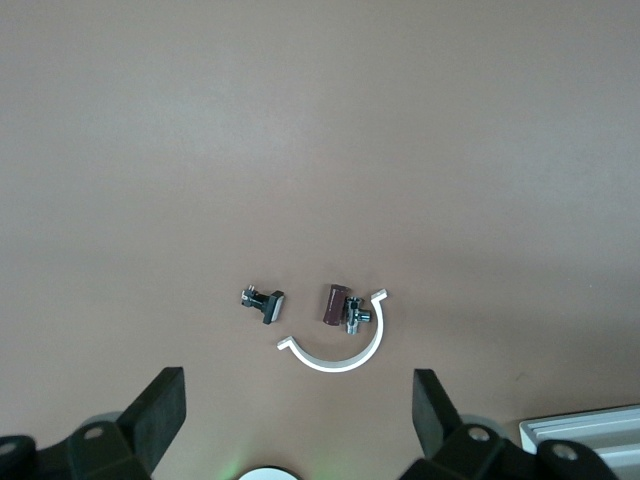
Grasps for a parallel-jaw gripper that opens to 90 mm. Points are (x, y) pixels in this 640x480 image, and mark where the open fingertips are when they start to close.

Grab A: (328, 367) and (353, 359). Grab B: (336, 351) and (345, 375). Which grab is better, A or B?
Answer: B

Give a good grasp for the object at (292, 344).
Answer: [[347, 350], [359, 369]]

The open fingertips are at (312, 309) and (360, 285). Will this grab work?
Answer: Yes

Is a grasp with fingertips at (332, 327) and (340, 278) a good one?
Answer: Yes

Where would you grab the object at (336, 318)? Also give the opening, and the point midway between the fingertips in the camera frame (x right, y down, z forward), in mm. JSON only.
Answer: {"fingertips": [[329, 327], [340, 279]], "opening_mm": 84, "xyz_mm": [19, 97, 636]}

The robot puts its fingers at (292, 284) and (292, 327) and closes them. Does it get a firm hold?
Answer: No

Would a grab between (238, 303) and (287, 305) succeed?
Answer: Yes

